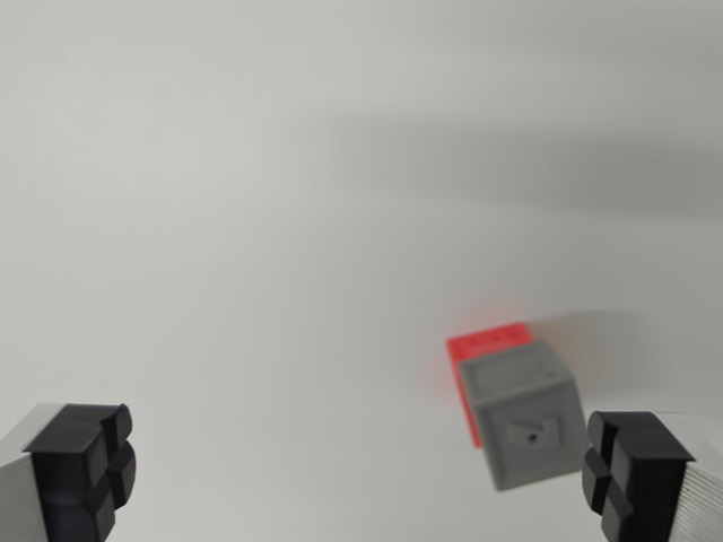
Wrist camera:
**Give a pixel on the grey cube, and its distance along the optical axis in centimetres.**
(522, 420), 29.6 cm

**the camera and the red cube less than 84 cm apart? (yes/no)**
Yes

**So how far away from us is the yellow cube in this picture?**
Yellow cube not found

